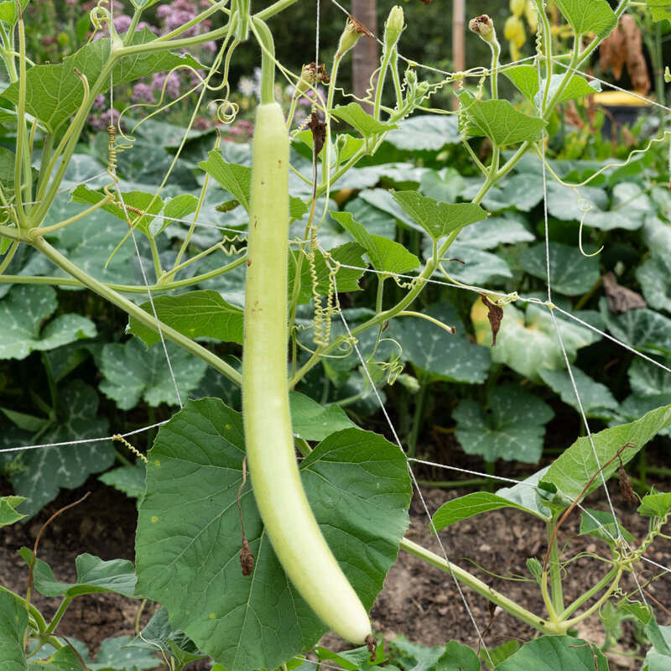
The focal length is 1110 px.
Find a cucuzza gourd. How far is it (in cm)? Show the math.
Pixel: (272, 396)
Opposite edges: (259, 106), (335, 631)
Apparent size = sqrt((335 - 259)^2 + (631 - 106)^2) = 530 px
Physical size: about 49.2 cm
Depth = focal length * physical size / apparent size = 1110 * 49.2 / 530 = 103.0 cm
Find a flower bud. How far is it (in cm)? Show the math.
Pixel: (393, 27)
Opposite edges: (388, 49), (398, 5)
Apparent size = sqrt((398 - 388)^2 + (49 - 5)^2) = 45 px
Physical size: about 5.2 cm
Depth = focal length * physical size / apparent size = 1110 * 5.2 / 45 = 128.3 cm
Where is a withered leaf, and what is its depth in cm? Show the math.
Pixel: (493, 316)
Opposite edges: (484, 293), (496, 343)
Apparent size = sqrt((496 - 484)^2 + (343 - 293)^2) = 51 px
Physical size: about 6.3 cm
Depth = focal length * physical size / apparent size = 1110 * 6.3 / 51 = 137.1 cm
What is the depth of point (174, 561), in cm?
124.1
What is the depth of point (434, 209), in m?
1.340
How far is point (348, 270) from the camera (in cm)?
144.5
